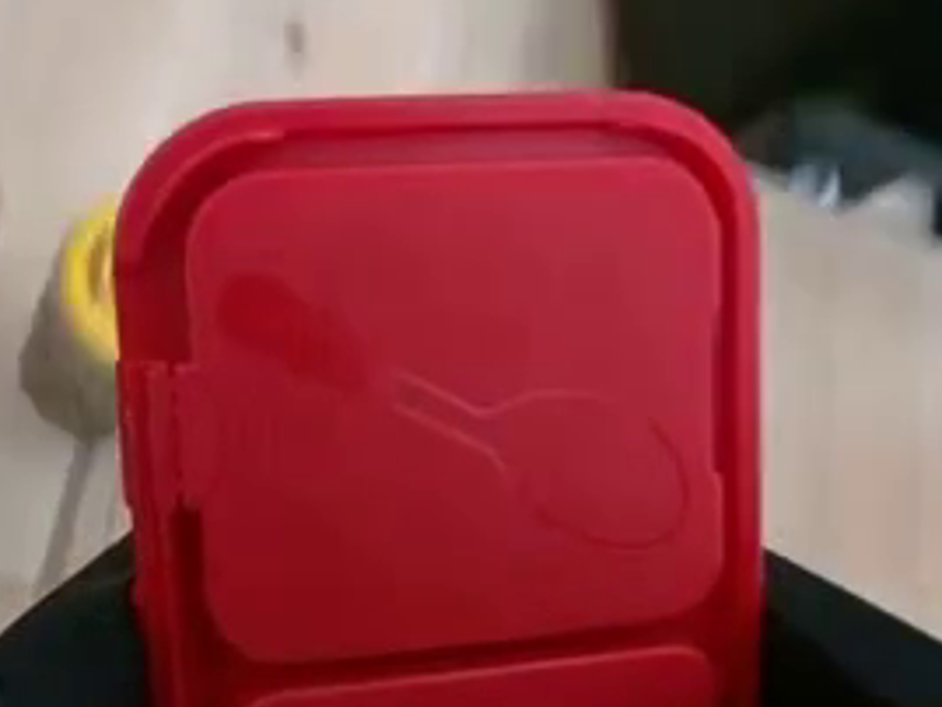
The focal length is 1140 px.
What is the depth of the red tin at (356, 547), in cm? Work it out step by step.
Actual size ≈ 4.6 cm
Opposite edges: (136, 552), (756, 540)
Size in the image = sqrt((756 - 136)^2 + (552 - 540)^2) = 620 px
Distance from the camera = focal length * actual size / size in the image = 1140 * 4.6 / 620 = 8.5 cm
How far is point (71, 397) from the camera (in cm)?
35.5
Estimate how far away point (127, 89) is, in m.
0.41
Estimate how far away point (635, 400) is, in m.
0.08
